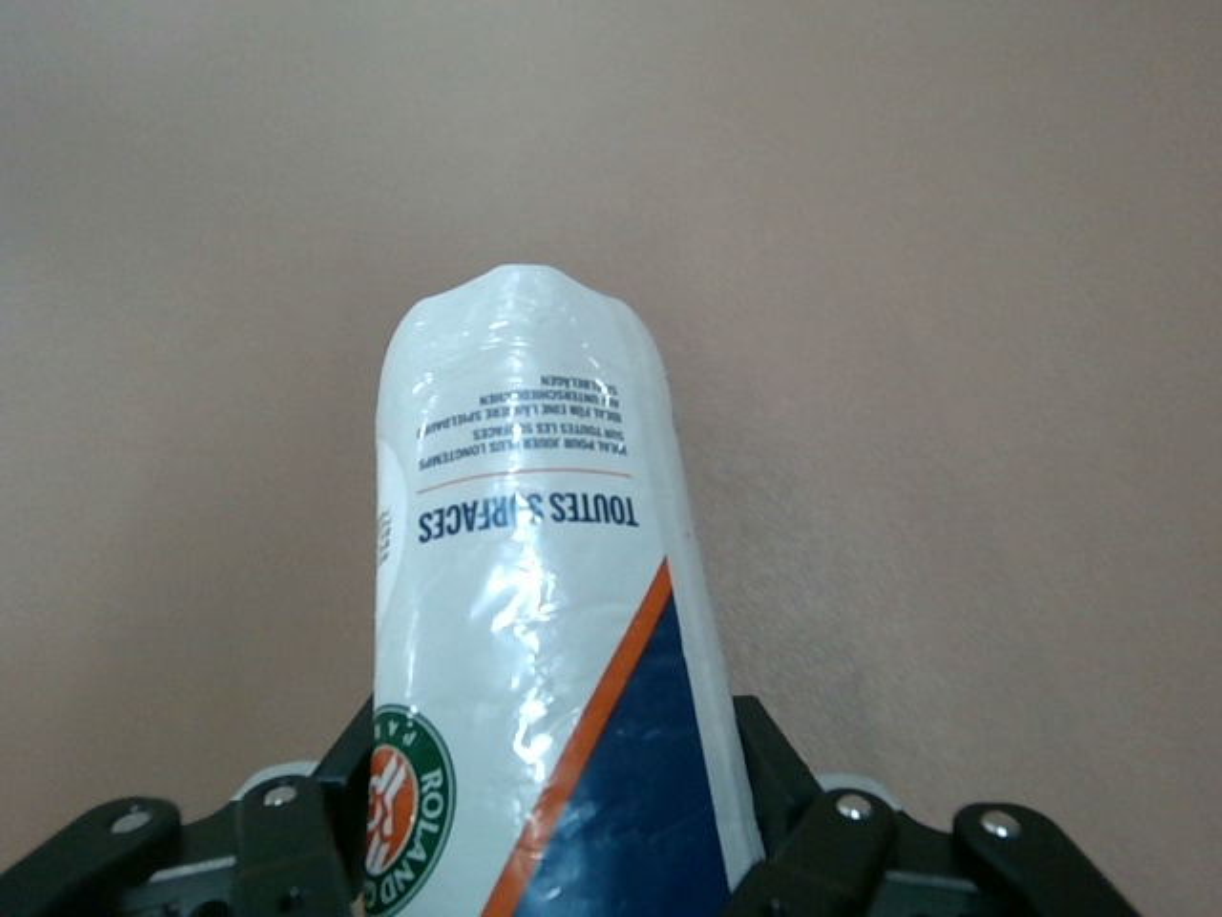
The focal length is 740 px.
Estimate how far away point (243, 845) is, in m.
0.098
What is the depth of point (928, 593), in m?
0.191
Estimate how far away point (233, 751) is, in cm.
19.6
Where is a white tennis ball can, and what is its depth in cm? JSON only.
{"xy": [558, 772], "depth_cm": 10.2}
